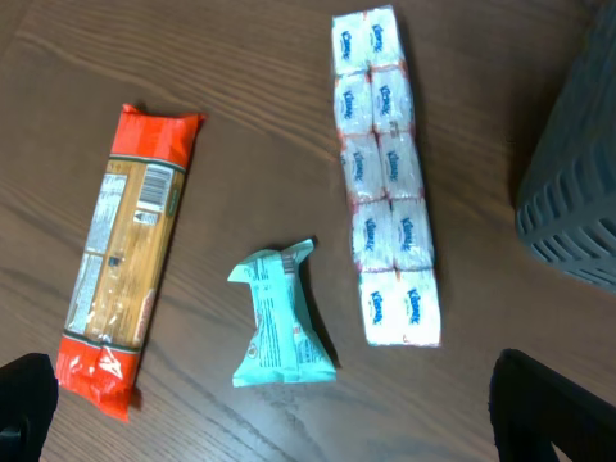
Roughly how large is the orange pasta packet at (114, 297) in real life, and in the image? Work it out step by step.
Physical size ≈ 27.7 cm
Endpoints: (89, 400), (160, 117)
Apparent size = √((160 - 89)² + (400 - 117)²) = 292 px
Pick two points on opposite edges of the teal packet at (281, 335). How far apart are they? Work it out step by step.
Physical size ≈ 11.0 cm
Endpoints: (276, 251), (284, 382)
Apparent size = √((284 - 276)² + (382 - 251)²) = 131 px
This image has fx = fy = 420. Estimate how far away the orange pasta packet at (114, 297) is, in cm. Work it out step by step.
Depth = focal length × physical size / apparent size = 420 × 27.7 / 292 = 39.8 cm
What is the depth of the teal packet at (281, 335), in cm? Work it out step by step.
Depth = focal length × physical size / apparent size = 420 × 11.0 / 131 = 35.3 cm
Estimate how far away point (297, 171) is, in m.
0.406
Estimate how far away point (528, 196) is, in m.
0.289
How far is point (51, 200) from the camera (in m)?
0.470
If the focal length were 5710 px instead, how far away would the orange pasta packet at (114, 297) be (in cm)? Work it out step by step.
Depth = focal length × physical size / apparent size = 5710 × 27.7 / 292 = 541.7 cm
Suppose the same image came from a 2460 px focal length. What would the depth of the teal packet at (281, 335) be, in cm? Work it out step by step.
Depth = focal length × physical size / apparent size = 2460 × 11.0 / 131 = 206.6 cm
